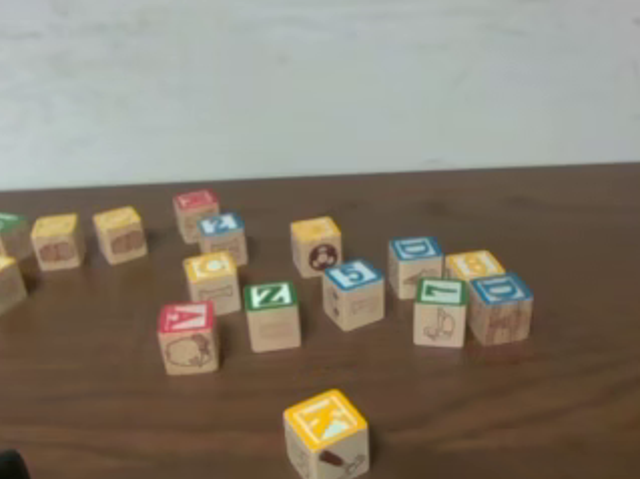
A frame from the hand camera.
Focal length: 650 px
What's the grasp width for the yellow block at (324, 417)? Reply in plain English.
Maybe 2.9 cm.

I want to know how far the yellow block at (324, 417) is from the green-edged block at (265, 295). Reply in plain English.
Straight line: 11.0 cm.

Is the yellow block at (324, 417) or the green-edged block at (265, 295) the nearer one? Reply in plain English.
The yellow block is closer to the camera.

